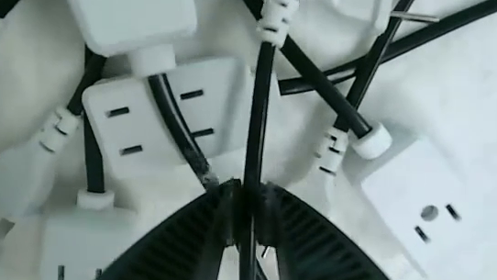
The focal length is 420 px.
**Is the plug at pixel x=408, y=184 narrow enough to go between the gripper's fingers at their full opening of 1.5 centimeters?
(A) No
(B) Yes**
(A)

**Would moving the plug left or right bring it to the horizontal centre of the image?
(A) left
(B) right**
(A)

